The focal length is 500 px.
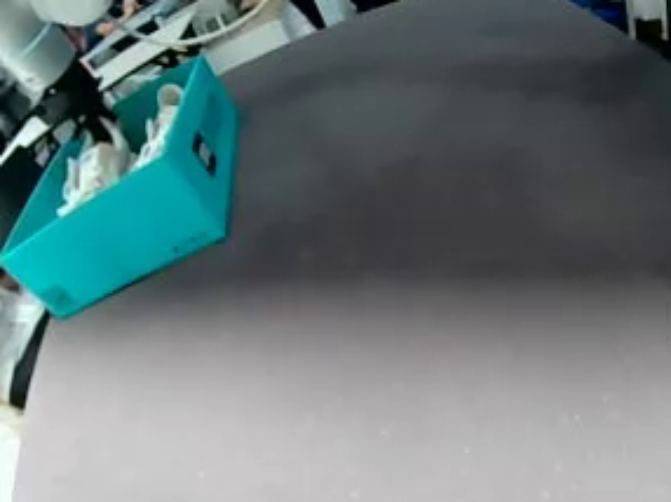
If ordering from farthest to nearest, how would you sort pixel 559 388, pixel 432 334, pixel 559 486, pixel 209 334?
pixel 209 334 > pixel 432 334 > pixel 559 388 > pixel 559 486

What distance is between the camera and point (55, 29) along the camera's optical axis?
58.2cm

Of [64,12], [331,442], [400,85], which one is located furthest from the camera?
[400,85]

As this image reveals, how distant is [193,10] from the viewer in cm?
237.5

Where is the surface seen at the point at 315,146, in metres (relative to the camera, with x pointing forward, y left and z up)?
(0.682, 0.029, 0.146)

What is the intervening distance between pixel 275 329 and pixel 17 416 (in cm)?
120.3

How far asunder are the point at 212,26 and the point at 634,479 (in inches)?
109.51

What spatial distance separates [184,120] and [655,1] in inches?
80.08

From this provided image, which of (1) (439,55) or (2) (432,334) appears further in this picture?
(1) (439,55)

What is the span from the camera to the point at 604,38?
0.639 metres

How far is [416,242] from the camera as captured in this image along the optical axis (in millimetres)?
476

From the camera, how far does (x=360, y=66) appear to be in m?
0.829

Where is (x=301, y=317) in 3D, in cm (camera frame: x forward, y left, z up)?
(46.7, 3.2, -6.3)

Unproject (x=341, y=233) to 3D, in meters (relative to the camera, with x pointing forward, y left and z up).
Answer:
(0.528, -0.006, 0.019)

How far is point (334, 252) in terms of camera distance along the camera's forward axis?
512 mm

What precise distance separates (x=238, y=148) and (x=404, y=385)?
1.727 ft

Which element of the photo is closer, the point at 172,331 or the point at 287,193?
the point at 172,331

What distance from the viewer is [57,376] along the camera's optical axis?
575mm

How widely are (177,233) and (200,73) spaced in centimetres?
29.9

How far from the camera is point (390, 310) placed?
43.0 cm

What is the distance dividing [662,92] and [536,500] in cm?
51.8

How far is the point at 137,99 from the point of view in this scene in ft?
2.707

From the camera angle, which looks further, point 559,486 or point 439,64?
point 439,64
